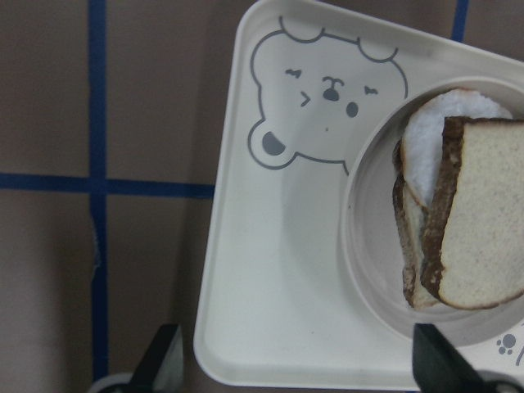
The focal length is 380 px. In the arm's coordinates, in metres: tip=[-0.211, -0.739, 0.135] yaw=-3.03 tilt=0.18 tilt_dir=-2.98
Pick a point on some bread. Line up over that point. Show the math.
Bread: pixel (473, 231)
Going straight down, the gripper lands at: (254, 263)
Error right in the picture ≈ 0.139 m
Error up in the picture ≈ 0.024 m
Picture right, in the arm's axes = (cos(yaw), sin(yaw)) = (cos(-3.03), sin(-3.03)) = (-0.994, -0.111)
Picture up, in the arm's axes = (-sin(yaw), cos(yaw)) = (0.111, -0.994)
Move = error right × picture right + error up × picture up = 0.139 × (-0.994, -0.111) + 0.024 × (0.111, -0.994) = (-0.136, -0.039) m
Goal = tip + move = (-0.211, -0.739) + (-0.136, -0.039) = (-0.347, -0.778) m
Distance to move = √((-0.136)² + (-0.039)²) = 0.141 m
Lined up to begin with (within 0.02 m)? 0.141 ≥ 0.02, so no
